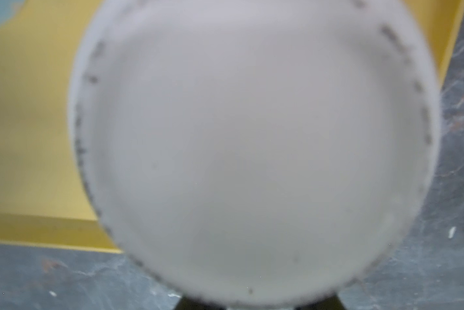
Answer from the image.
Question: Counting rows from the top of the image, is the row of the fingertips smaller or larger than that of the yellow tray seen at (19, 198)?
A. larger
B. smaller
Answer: A.

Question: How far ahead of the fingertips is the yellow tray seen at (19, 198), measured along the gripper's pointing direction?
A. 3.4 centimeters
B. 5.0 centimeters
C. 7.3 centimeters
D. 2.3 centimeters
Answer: B.

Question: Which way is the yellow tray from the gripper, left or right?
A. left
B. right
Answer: A.

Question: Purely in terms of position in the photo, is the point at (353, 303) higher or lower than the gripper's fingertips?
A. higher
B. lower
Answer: B.

